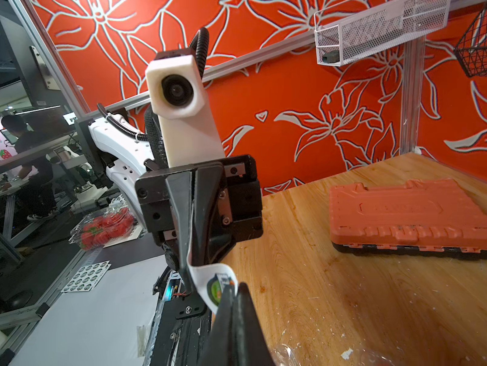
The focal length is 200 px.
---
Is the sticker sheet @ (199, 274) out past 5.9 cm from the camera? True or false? true
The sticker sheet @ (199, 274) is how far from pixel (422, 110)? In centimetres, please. about 89.0 cm
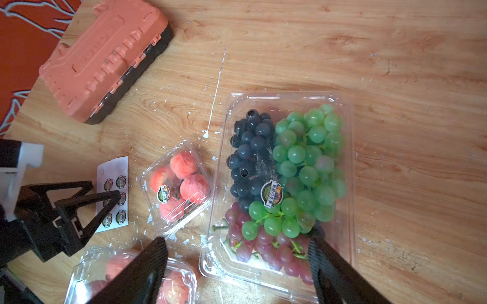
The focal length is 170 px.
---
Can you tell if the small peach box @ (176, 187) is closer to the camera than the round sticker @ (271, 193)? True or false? false
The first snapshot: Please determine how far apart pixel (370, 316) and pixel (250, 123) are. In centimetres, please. about 56.8 cm
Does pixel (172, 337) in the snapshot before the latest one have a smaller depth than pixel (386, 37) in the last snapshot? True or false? false
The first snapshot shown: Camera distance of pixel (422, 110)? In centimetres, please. about 69.0 cm
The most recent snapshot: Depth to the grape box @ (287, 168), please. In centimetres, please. about 18.9 cm
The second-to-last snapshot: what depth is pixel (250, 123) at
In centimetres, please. about 70.9 cm
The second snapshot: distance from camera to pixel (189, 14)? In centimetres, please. about 39.9 cm
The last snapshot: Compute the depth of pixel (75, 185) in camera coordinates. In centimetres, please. about 30.7 cm
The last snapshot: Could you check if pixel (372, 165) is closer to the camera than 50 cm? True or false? true
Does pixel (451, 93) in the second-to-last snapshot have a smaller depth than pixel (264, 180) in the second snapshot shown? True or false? false
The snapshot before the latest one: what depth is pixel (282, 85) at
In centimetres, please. about 66.5 cm
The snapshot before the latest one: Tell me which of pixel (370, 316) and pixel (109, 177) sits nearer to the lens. pixel (370, 316)
